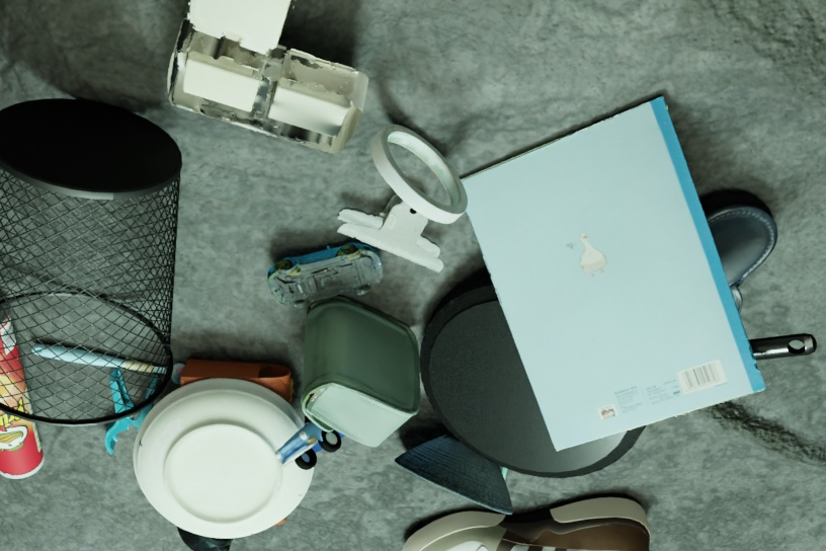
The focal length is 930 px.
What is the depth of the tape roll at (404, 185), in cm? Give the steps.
Edge pixels: (383, 129), (455, 221)
True size across the view ≈ 9.3 cm
Apparent size = √((455 - 383)² + (221 - 129)²) = 117 px
Distance = focal length × true size / apparent size = 930 × 9.3 / 117 = 73.9 cm
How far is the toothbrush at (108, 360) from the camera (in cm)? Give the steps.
Edge pixels: (32, 348), (168, 372)
True size across the view ≈ 14.1 cm
Apparent size = √((168 - 32)² + (372 - 348)²) = 138 px
Distance = focal length × true size / apparent size = 930 × 14.1 / 138 = 95.0 cm
